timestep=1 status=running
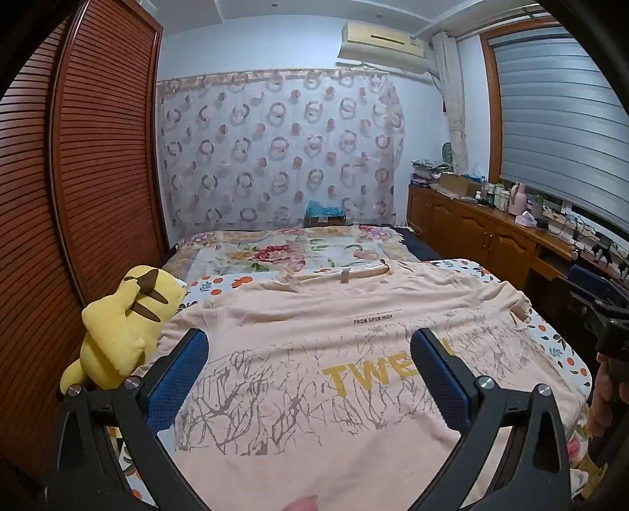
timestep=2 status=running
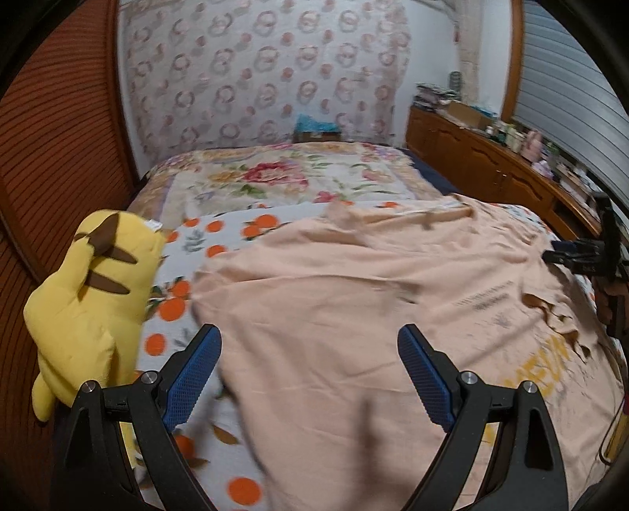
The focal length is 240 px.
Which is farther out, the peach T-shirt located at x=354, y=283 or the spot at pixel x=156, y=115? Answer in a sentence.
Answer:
It's the spot at pixel x=156, y=115.
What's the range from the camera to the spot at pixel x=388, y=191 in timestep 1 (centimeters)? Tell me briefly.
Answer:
Approximately 223.2 centimetres.
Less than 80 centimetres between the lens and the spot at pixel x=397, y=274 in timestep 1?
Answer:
Yes
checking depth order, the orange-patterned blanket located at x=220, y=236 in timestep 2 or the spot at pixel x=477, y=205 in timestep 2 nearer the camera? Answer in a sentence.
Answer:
Pretty sure it's the orange-patterned blanket located at x=220, y=236 in timestep 2.
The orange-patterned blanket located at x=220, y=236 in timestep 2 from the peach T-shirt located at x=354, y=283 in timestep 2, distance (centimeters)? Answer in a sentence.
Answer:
I get 14.8 centimetres.
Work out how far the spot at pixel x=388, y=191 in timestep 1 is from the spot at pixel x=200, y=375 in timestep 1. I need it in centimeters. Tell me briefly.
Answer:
Estimated: 234.2 centimetres.
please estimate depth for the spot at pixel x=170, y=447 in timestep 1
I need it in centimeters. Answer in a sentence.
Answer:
The spot at pixel x=170, y=447 in timestep 1 sits about 16.5 centimetres away.
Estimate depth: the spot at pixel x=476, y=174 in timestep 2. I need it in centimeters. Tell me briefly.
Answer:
Roughly 128.4 centimetres from the viewpoint.
